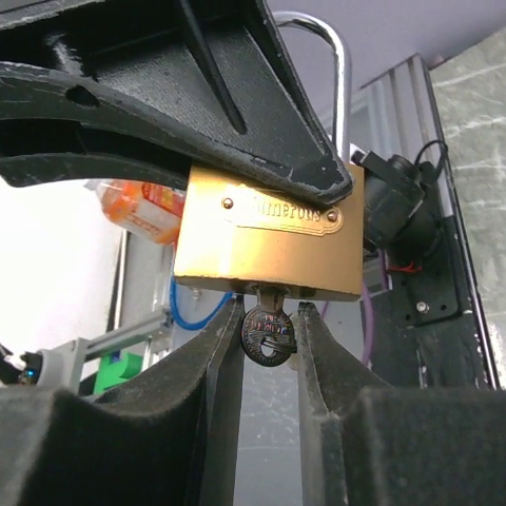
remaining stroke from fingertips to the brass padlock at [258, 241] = 0.006 m
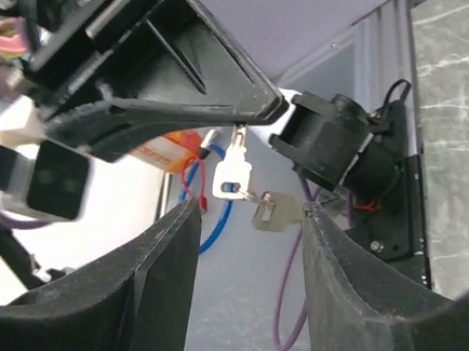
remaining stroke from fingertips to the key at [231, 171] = 0.038 m
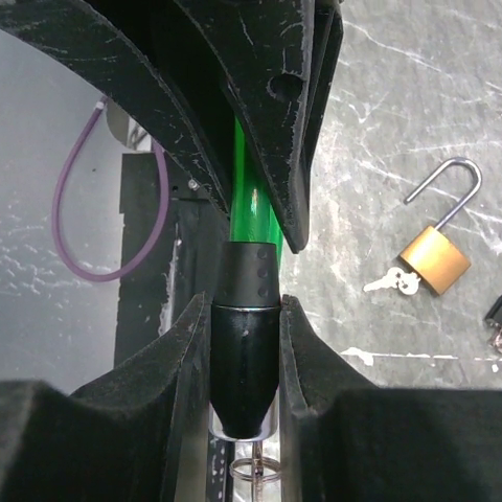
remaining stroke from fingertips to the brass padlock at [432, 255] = 0.202 m
